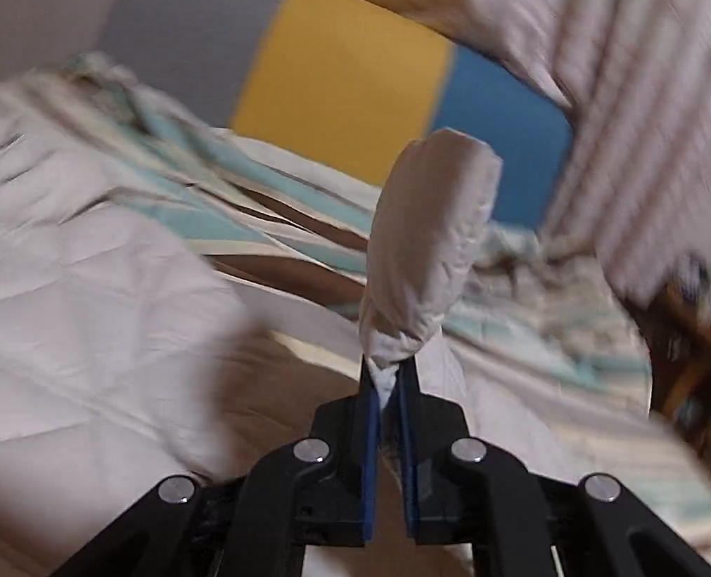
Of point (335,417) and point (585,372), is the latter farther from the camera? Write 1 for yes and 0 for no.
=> 1
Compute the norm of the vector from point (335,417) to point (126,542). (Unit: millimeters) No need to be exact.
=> Around 54 mm
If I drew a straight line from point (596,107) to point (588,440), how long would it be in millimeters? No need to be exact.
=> Around 943 mm
